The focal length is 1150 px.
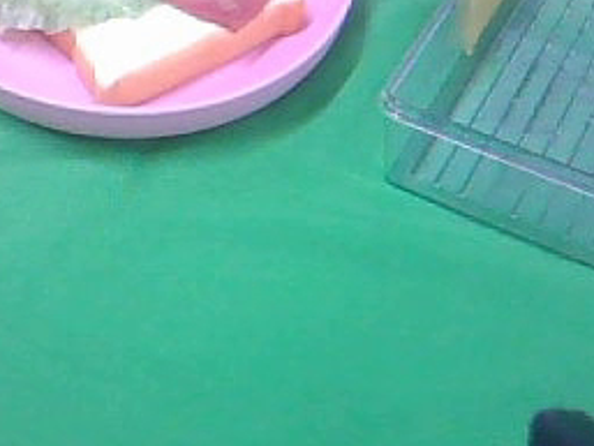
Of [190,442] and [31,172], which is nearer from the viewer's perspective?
[190,442]

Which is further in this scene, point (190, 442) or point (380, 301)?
point (380, 301)

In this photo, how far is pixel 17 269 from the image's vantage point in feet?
1.419

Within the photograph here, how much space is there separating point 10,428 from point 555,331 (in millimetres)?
200

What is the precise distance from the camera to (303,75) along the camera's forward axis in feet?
1.615

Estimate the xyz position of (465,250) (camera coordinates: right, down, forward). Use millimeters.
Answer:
(65, 11, 456)

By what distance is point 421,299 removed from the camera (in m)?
0.439

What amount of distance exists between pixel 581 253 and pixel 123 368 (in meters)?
0.182

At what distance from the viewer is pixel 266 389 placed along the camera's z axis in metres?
0.407

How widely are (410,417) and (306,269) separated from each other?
2.83 inches

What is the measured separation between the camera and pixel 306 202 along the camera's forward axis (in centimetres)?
46.5

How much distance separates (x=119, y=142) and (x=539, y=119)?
7.12 inches

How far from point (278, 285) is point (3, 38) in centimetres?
17.5

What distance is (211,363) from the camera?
1.353 ft

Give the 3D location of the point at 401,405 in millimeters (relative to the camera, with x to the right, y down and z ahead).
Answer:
(36, 64, 408)

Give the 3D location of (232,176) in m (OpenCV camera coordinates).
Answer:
(-0.027, -0.019, 0.471)

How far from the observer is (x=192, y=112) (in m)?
0.460

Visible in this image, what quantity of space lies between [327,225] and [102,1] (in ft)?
0.472

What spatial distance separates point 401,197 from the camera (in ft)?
1.544

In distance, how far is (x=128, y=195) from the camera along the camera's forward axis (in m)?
0.460
